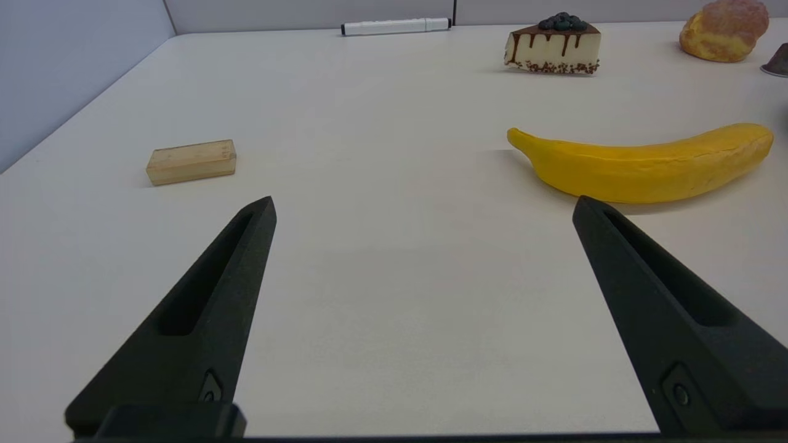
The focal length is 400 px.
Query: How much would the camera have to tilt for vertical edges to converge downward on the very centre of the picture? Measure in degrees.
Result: 48
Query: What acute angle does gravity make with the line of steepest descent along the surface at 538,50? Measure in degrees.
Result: 2
